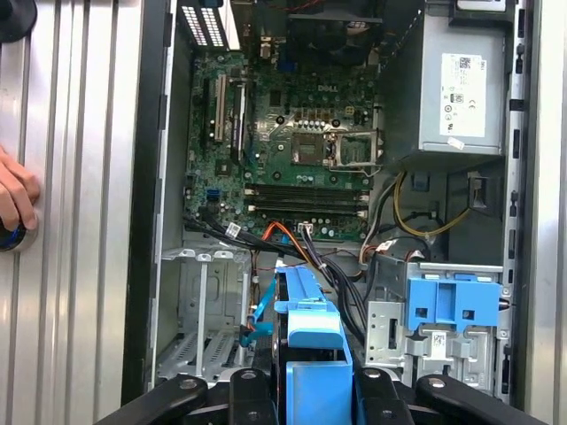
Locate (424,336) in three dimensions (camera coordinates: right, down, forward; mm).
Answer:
(132, 110, 321)

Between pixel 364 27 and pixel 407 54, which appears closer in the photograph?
pixel 364 27

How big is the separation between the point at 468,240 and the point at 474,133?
0.431 ft

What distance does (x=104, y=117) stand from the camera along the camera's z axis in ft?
1.592

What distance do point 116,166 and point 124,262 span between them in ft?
0.438

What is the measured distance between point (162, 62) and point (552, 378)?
0.444 m

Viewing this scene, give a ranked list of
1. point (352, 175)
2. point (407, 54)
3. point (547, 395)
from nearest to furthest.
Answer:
point (547, 395), point (407, 54), point (352, 175)

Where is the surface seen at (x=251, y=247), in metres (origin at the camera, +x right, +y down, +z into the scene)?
(-0.035, 0.036, 0.407)

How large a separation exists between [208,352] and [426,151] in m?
0.312

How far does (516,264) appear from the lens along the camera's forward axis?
1.037ft

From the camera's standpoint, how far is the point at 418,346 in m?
0.317

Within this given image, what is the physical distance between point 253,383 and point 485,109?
33.7 centimetres

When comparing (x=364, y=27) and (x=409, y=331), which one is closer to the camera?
(x=409, y=331)

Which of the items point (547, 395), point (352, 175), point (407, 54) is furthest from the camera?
point (352, 175)

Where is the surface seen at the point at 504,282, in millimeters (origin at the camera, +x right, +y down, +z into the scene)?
(203, 60, 317)

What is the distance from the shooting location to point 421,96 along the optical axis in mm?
329

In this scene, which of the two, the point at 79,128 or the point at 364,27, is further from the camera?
the point at 79,128

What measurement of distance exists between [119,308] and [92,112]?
0.902 feet

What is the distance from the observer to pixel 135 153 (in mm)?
309

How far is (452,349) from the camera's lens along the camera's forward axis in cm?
31.9

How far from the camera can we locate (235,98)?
401mm

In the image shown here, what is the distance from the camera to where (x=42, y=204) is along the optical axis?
1.580 feet

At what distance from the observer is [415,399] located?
10.8 centimetres
